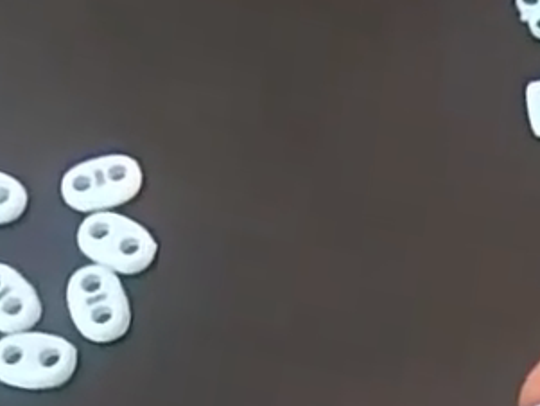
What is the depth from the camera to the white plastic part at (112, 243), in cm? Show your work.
Edges: (80, 225), (154, 260)
True size across the line of sight ≈ 2.3 cm
Size in pixels = √((154 − 80)² + (260 − 225)²) = 82 px
Focal length ≈ 1170 px
Distance from the camera = focal length × true size ÷ size in pixels = 1170 × 2.3 ÷ 82 = 32.8 cm
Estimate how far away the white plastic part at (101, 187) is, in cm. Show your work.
Edges: (60, 194), (142, 172)
True size across the line of sight ≈ 2.4 cm
Size in pixels = √((142 − 60)² + (194 − 172)²) = 85 px
Distance from the camera = focal length × true size ÷ size in pixels = 1170 × 2.4 ÷ 85 = 33.0 cm
